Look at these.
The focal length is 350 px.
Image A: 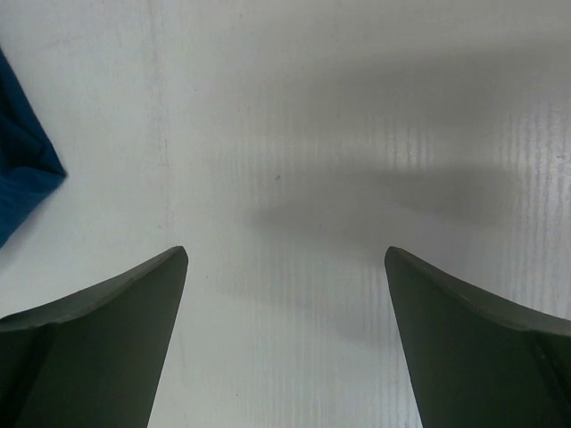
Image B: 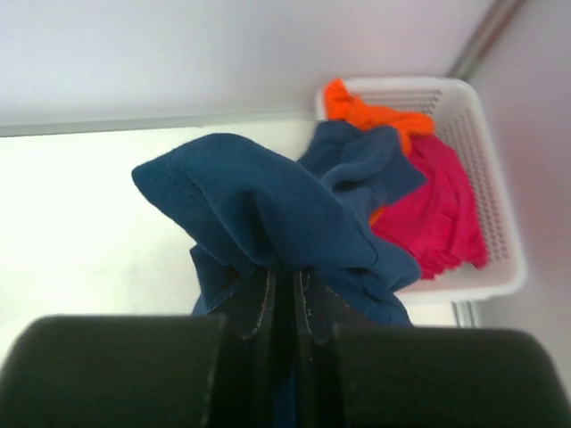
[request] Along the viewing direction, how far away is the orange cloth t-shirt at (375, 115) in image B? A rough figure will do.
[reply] about 58 centimeters
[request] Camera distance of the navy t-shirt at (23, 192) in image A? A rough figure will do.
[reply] about 27 centimeters
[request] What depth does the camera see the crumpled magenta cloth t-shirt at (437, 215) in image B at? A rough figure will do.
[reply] about 53 centimeters
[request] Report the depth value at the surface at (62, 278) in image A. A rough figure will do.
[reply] about 30 centimeters
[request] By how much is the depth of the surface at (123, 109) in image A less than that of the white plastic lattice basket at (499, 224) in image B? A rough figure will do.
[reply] 28 centimeters
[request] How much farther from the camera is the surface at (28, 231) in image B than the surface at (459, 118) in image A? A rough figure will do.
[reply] 44 centimeters
